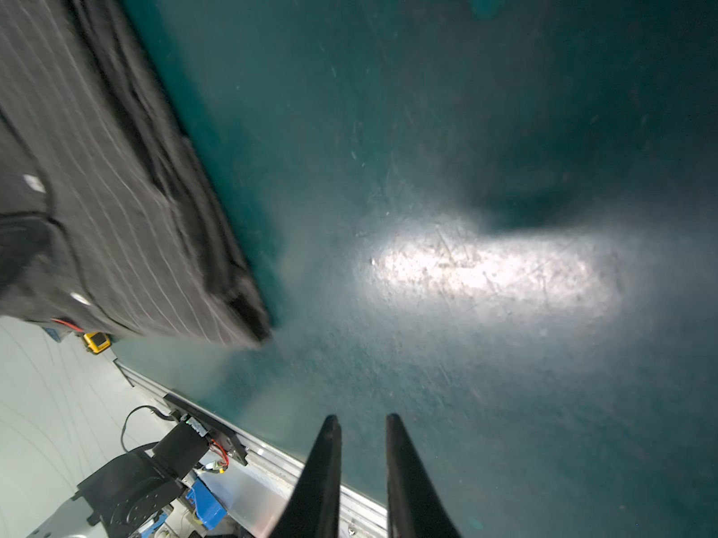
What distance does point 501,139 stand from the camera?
0.322 ft

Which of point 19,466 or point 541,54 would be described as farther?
point 19,466

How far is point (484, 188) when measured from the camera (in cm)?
10.8

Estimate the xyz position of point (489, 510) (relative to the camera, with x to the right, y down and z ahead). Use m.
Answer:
(0.086, 0.149, 0.204)

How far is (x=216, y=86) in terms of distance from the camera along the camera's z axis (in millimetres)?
147

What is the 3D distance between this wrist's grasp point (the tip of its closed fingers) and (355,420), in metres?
0.155

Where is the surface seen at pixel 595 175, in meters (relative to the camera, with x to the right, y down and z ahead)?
(0.071, -0.026, 0.091)

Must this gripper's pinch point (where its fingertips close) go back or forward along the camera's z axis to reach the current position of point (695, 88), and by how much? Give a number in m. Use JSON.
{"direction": "back", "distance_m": 0.023}

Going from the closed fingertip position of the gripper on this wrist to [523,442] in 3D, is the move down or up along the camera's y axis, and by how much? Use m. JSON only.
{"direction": "down", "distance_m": 0.036}

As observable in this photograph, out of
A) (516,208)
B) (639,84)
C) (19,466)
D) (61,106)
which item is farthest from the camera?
(19,466)

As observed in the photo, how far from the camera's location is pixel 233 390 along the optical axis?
1.166 feet

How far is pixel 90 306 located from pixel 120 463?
231mm

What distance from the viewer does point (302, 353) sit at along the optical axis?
0.754 ft

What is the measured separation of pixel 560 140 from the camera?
0.297 ft

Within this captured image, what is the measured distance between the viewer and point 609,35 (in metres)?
0.076

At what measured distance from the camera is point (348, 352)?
19.8 cm

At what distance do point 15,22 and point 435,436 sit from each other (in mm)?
323

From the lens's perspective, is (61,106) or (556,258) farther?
(61,106)

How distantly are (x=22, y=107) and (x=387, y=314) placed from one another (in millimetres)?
260

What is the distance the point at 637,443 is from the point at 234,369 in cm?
31.6

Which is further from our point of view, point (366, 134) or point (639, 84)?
point (366, 134)

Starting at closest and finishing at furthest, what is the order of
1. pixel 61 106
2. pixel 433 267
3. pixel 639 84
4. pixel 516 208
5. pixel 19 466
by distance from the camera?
pixel 639 84 < pixel 516 208 < pixel 433 267 < pixel 61 106 < pixel 19 466

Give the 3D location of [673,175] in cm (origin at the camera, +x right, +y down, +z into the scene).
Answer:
(8.6, -2.4, 8.2)

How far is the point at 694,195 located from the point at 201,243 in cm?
21.9

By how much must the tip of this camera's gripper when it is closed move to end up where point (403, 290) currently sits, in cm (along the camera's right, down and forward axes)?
(2.4, -3.8, 5.5)

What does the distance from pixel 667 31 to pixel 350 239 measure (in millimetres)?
118

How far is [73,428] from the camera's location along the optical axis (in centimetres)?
60.2
